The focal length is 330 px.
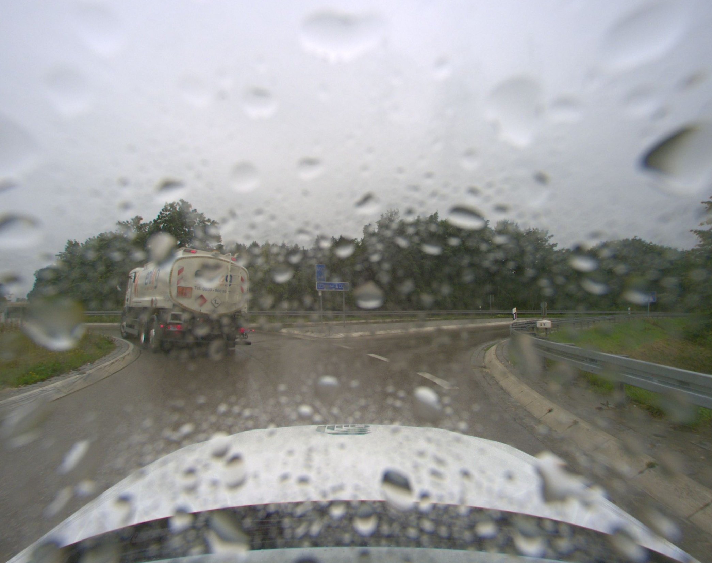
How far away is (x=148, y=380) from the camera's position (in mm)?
8043

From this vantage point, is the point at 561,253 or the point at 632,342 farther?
the point at 561,253

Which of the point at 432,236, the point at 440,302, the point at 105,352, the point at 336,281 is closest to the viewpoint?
the point at 105,352

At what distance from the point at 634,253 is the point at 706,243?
216ft

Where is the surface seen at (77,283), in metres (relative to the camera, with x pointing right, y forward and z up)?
(-38.08, 43.08, -0.26)

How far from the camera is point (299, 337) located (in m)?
17.4

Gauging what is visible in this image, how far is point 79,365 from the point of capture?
6492 millimetres

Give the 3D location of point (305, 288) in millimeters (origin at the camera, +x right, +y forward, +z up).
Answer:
(-2734, 17757, -385)

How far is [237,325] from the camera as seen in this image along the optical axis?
9.81 metres

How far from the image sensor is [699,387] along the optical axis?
28.8 feet

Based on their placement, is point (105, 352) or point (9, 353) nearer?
point (9, 353)

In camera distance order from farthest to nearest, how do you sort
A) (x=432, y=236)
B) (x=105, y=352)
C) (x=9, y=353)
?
1. (x=432, y=236)
2. (x=105, y=352)
3. (x=9, y=353)

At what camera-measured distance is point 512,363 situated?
789cm

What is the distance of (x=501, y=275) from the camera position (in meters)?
45.4

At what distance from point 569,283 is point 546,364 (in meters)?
52.9

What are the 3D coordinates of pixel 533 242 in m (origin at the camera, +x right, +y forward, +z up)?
(22.33, 43.44, 4.76)

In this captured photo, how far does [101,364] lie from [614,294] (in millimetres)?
71035

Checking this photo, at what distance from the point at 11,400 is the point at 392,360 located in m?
7.38

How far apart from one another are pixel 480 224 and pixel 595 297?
27.5m

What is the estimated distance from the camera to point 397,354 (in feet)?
32.8

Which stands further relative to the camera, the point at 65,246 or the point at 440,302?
the point at 65,246

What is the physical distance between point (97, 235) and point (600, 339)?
191 ft

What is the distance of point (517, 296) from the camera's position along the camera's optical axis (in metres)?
47.2
